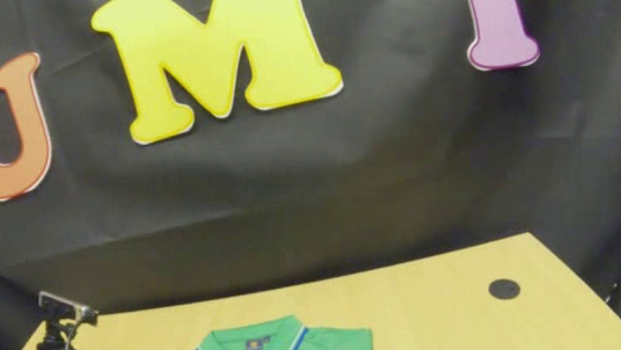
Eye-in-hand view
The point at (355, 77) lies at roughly 0.573 metres from the camera.
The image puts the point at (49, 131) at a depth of 0.551 metres.
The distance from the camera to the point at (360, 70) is 0.571 metres.
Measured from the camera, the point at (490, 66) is 0.567 metres away.
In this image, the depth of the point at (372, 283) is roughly 0.641 metres.
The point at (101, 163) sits 0.579 metres from the camera.
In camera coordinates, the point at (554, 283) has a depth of 0.513 metres.
